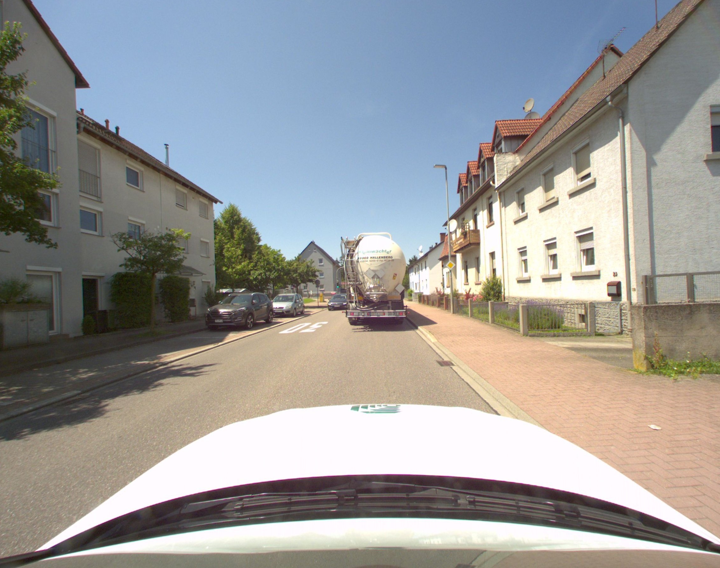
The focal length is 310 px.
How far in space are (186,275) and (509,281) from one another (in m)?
19.1

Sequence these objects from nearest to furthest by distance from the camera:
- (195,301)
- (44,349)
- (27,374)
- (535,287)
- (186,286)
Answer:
(27,374) → (44,349) → (535,287) → (186,286) → (195,301)

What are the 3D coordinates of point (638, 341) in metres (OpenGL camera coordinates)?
(4.53, -0.93, -4.79)

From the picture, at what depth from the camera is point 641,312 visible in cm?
476

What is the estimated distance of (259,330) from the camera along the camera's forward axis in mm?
13700

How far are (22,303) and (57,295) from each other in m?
1.67

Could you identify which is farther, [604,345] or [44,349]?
[44,349]

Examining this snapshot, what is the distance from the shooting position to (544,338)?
8312mm

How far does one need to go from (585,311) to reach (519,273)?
22.0ft

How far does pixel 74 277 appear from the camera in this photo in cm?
1182

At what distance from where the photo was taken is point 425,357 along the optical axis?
279 inches

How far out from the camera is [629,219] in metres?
8.30

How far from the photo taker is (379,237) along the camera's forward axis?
1207 centimetres

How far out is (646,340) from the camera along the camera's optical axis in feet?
15.5

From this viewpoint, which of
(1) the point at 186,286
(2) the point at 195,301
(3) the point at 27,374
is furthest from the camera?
(2) the point at 195,301

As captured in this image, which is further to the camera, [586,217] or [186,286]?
[186,286]

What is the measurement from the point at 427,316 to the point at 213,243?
54.2ft

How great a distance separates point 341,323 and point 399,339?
605 centimetres

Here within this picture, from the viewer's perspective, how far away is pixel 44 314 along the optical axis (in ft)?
32.9

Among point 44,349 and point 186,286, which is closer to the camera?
point 44,349

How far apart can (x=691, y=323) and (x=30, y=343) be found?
52.4 ft

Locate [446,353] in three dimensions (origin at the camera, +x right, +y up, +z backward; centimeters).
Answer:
(206, -164, -719)

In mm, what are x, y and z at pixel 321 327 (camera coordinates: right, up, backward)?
(-1732, -1959, -14052)
